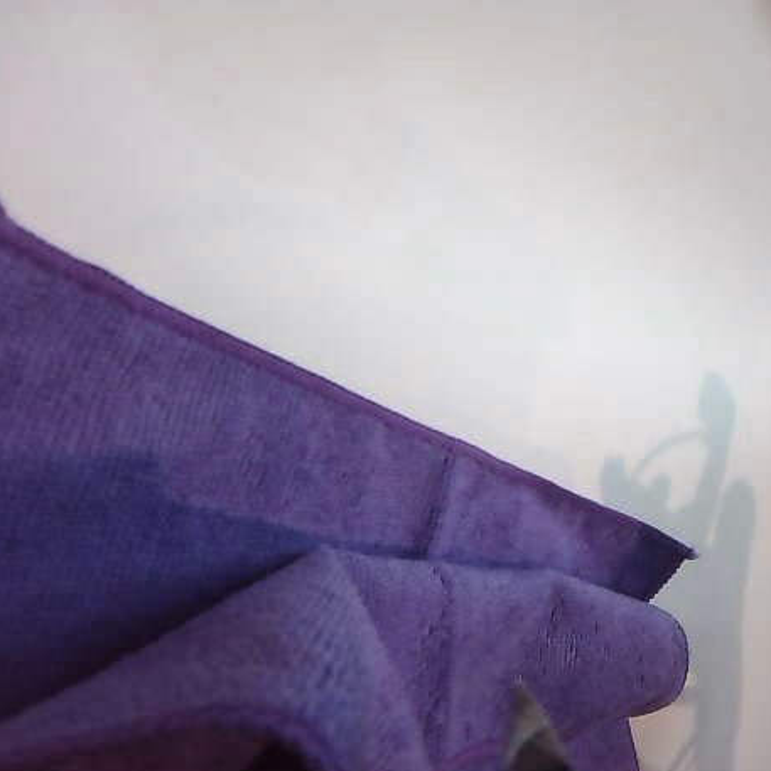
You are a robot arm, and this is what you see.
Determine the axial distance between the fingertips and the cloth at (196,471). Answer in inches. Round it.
3
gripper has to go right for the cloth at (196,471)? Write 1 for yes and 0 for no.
0
